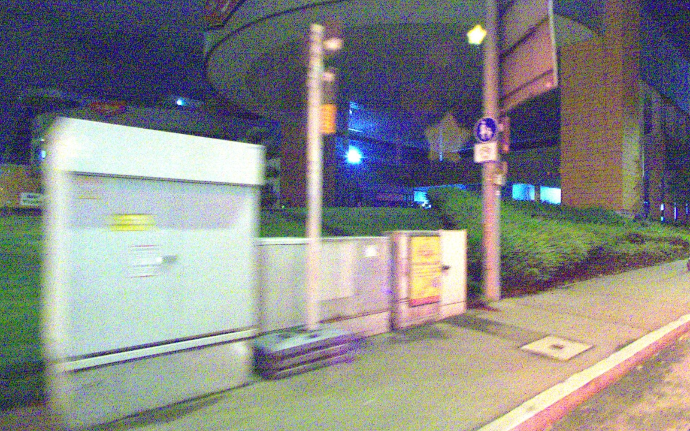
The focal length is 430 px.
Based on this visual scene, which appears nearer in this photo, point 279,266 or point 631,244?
point 279,266

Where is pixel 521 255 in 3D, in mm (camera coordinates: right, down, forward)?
(3260, 720, 7715)

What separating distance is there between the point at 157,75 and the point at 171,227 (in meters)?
1.02

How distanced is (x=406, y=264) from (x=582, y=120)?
75.1 feet

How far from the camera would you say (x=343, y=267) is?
183 inches

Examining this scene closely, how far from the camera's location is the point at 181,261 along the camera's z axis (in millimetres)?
3164

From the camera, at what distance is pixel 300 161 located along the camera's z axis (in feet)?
150

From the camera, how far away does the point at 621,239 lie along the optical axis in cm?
1546

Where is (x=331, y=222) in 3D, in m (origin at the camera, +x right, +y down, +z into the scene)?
(-0.34, 0.17, 11.43)

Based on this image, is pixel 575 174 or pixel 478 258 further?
pixel 575 174

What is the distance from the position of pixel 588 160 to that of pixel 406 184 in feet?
94.2

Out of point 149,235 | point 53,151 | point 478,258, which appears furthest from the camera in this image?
point 53,151

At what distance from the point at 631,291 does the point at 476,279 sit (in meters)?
3.04

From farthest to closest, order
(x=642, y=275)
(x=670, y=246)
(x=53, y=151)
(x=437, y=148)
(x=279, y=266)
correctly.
(x=437, y=148) → (x=670, y=246) → (x=53, y=151) → (x=642, y=275) → (x=279, y=266)

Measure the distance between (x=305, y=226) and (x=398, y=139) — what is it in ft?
145

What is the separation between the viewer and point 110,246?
287 centimetres

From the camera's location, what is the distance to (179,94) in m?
2.95

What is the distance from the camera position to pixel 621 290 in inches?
314

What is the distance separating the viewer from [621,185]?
71.9 feet

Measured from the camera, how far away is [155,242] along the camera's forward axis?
307cm

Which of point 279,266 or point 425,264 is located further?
point 425,264

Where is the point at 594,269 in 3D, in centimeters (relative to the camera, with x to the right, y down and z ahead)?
(631, 131, 1049)

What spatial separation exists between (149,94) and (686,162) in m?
35.7
